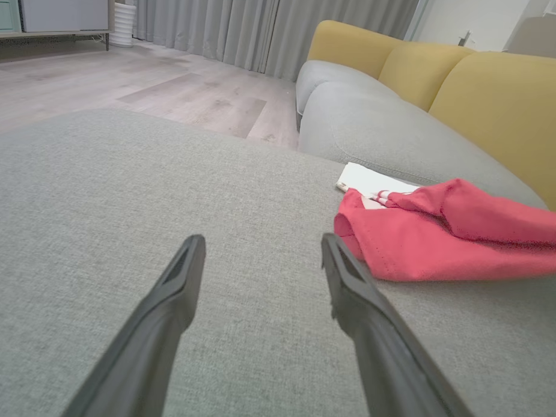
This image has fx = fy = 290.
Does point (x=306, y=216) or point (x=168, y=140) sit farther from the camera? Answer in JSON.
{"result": "point (x=168, y=140)"}

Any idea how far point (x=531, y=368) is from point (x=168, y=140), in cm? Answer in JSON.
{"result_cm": 39.8}

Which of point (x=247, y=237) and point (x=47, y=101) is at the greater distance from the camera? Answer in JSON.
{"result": "point (x=47, y=101)"}

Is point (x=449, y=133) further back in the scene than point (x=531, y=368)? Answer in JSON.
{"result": true}

